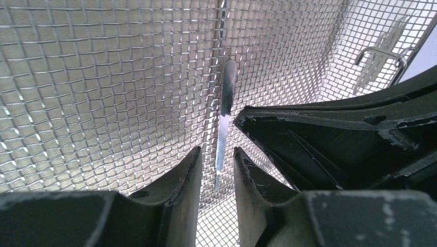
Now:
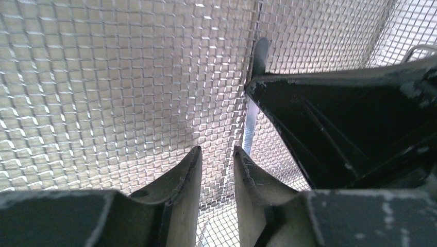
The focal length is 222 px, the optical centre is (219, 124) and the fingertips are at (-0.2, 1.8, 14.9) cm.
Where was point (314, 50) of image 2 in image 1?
[276, 61]
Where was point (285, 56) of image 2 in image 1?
[249, 73]
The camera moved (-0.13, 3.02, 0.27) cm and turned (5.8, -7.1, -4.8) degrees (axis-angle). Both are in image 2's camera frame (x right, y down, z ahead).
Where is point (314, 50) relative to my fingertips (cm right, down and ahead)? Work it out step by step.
Match in image 1: (276, 61)
Lens distortion: small
With the camera's turn undone = (276, 61) rotated by (-5.8, 7.1, 4.8) degrees = (309, 89)
Parallax in y = 89 - 50 = 39 px
Pixels from centre = 89 - 124 = -35 px
Depth = (focal length * move down - pixels from centre * move ahead) / parallax = (222 * 3.02 - (-35) * 0.27) / 39 = (670.44 - (-9.45)) / 39 = 679.89 / 39 = 17.4 cm
Right of the camera = (x - centre x) * depth / focal length = (314 - 219) * 17.4 / 222 = 7.4 cm
Down from the camera = (y - centre y) * depth / focal length = (50 - 124) * 17.4 / 222 = -5.8 cm
Offset = (right, down, depth) - fingertips = (7.4, -5.8, 17.4) - (-0.2, 1.8, 14.9) = (7.6, -7.6, 2.5) cm
Would the fingertips close on that exact spot? no
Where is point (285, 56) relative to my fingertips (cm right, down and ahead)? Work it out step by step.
Match in image 1: (249, 73)
Lens distortion: small
With the camera's turn undone = (249, 73) rotated by (-5.8, 7.1, 4.8) degrees = (280, 99)
Parallax in y = 99 - 56 = 43 px
Pixels from centre = 99 - 124 = -25 px
Depth = (focal length * move down - pixels from centre * move ahead) / parallax = (222 * 3.02 - (-25) * 0.27) / 43 = (670.44 - (-6.75)) / 43 = 677.19 / 43 = 15.7 cm
Right of the camera = (x - centre x) * depth / focal length = (285 - 219) * 15.7 / 222 = 4.7 cm
Down from the camera = (y - centre y) * depth / focal length = (56 - 124) * 15.7 / 222 = -4.8 cm
Offset = (right, down, depth) - fingertips = (4.7, -4.8, 15.7) - (-0.2, 1.8, 14.9) = (4.9, -6.6, 0.8) cm
Would the fingertips close on that exact spot? no
